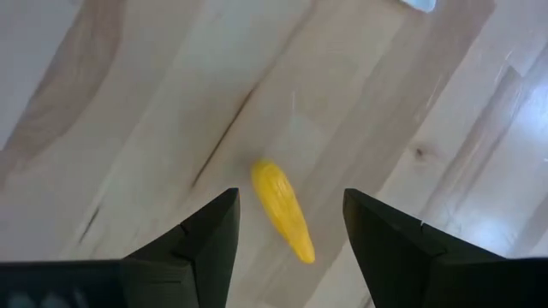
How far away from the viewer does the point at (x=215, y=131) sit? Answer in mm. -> Approximately 143 mm
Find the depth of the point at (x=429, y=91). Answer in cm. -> Approximately 15.9 cm
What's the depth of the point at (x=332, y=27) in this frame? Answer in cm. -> Approximately 14.3 cm
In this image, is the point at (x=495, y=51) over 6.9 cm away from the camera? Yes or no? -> Yes
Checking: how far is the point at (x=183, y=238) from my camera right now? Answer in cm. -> Approximately 6.5 cm
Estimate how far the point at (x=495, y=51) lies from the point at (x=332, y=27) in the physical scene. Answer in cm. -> Approximately 10.2 cm
